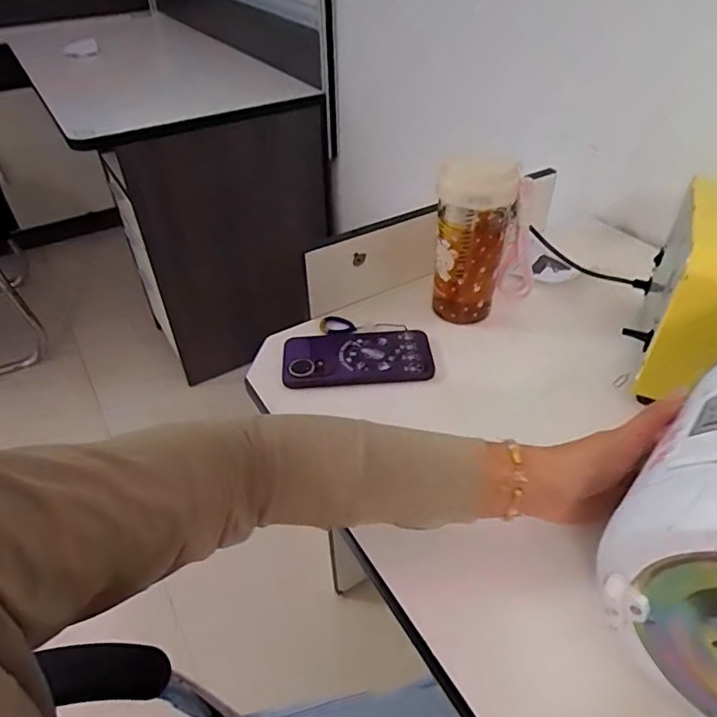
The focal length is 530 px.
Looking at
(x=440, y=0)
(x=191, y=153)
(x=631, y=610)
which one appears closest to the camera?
(x=631, y=610)

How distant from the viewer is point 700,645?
0.909 feet

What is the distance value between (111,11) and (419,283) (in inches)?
61.91

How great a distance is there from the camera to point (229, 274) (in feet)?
6.558

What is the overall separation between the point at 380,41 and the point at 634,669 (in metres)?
1.280

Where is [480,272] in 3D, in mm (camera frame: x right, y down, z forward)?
(135, -96, 590)

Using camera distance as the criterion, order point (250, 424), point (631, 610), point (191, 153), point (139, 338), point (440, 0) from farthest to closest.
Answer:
1. point (139, 338)
2. point (191, 153)
3. point (440, 0)
4. point (250, 424)
5. point (631, 610)

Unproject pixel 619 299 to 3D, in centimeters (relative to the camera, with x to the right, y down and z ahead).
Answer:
(30.9, -7.0, 63.2)

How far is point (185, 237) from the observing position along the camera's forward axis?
1832 millimetres

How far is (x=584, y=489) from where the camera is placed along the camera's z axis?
372 mm

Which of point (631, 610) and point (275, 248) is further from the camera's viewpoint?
point (275, 248)

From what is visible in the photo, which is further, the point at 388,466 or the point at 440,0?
the point at 440,0

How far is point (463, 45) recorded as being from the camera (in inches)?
46.54

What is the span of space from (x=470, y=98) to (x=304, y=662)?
4.574 feet

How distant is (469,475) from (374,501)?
0.069 meters

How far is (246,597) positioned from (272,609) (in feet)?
0.214

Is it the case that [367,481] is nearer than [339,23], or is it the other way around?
[367,481]

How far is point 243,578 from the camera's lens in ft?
4.035

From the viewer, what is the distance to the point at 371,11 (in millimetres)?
1142

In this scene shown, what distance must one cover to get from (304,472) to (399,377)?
22.6cm

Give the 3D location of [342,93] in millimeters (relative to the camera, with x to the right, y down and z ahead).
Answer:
(-40, -662, 1331)

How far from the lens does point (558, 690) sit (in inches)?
14.18

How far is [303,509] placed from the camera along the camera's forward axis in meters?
0.375
